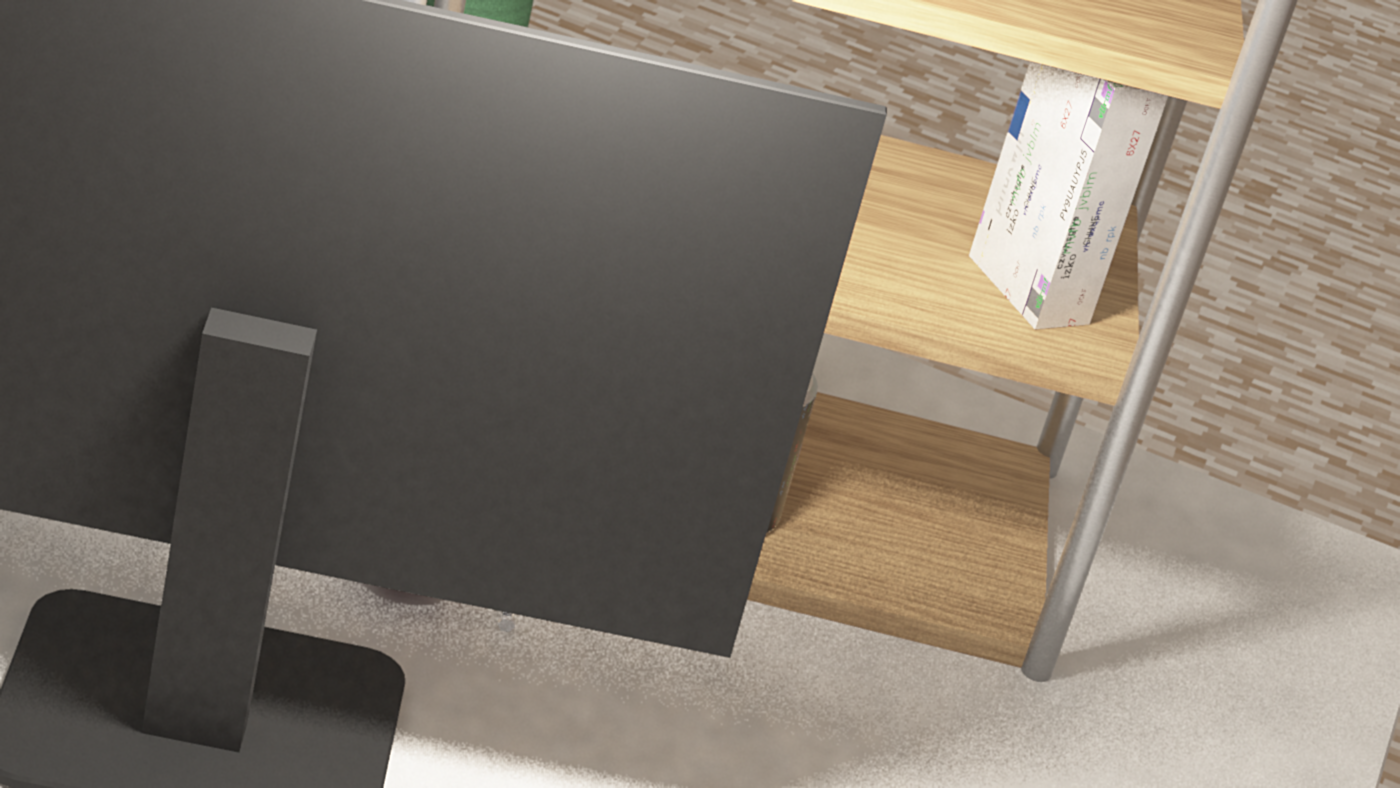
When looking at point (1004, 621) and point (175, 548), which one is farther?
point (1004, 621)

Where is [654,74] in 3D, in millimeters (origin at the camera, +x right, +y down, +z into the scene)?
(-22, -155, 1475)

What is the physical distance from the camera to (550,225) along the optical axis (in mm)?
1524

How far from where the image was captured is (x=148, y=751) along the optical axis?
1674 millimetres

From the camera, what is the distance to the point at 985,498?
2045 mm

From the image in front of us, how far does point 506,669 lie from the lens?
1.815m

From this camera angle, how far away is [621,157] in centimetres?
150.1

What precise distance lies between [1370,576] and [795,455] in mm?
449

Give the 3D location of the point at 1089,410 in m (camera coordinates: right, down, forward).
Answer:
(0.431, 0.018, 3.359)

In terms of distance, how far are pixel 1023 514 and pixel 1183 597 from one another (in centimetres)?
12.0

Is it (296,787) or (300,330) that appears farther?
(296,787)

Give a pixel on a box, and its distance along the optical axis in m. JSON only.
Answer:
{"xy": [1064, 191], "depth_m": 1.793}

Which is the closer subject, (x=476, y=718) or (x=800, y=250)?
(x=800, y=250)

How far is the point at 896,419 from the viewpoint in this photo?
2101mm

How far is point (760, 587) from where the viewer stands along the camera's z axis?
191.7 centimetres

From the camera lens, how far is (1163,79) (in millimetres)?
1698

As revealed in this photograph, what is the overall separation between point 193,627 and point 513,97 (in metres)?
0.363

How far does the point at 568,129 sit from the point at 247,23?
0.164 metres
